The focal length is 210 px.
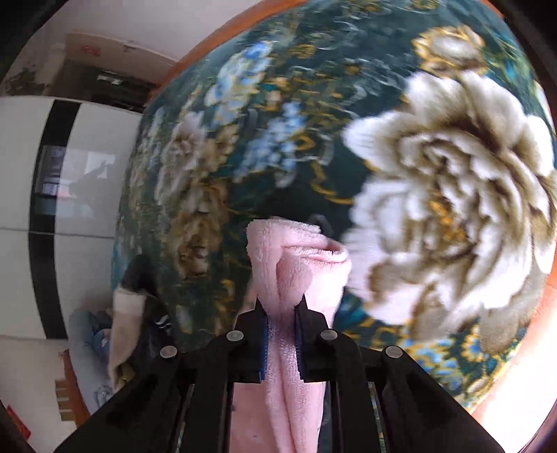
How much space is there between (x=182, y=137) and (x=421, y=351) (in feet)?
1.98

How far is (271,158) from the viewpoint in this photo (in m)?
0.26

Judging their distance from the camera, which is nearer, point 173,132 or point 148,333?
point 148,333

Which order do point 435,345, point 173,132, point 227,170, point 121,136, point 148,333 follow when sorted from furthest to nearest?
point 121,136, point 173,132, point 148,333, point 227,170, point 435,345

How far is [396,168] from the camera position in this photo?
0.515 ft

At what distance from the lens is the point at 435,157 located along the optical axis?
0.441 ft

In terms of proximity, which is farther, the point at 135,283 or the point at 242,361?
the point at 135,283

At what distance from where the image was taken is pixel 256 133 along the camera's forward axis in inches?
10.91

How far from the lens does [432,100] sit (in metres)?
0.13

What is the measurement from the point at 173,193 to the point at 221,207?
0.726 ft

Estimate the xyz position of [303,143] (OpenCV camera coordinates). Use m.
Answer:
(0.028, -0.108, 0.222)

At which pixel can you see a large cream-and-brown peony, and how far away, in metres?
(449, 194), 0.129 metres

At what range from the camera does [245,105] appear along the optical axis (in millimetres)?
300

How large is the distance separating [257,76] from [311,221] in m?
0.27

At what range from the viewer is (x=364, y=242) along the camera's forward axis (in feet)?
0.58

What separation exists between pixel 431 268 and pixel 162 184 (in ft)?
2.02

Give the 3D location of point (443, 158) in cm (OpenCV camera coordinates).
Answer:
(13.7, -6.8, 13.0)

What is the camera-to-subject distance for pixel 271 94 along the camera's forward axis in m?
0.26
